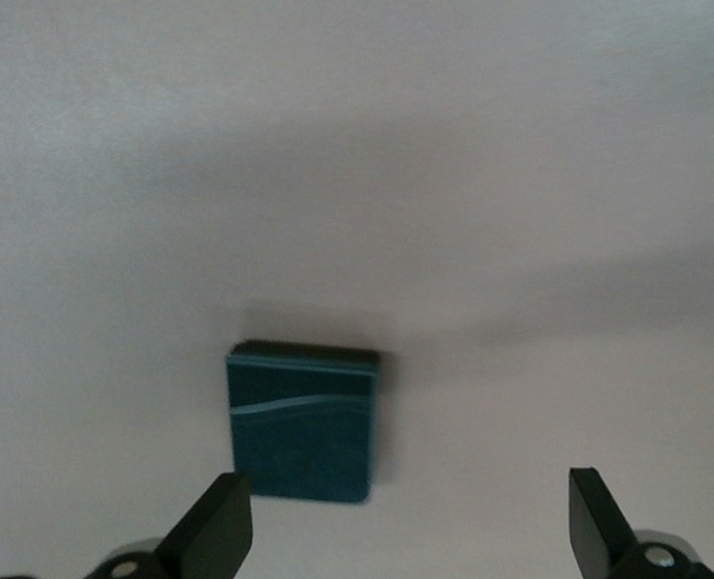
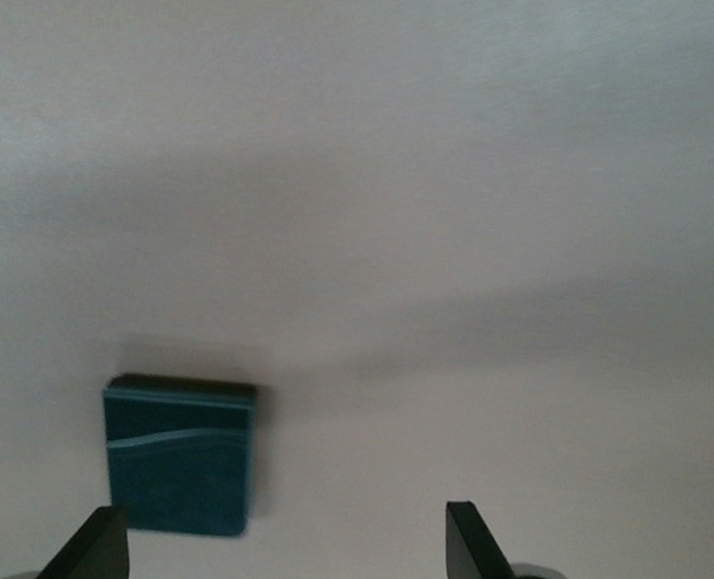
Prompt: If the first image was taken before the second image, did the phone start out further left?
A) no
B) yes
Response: A)

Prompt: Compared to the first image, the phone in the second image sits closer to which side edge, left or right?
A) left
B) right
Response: A)

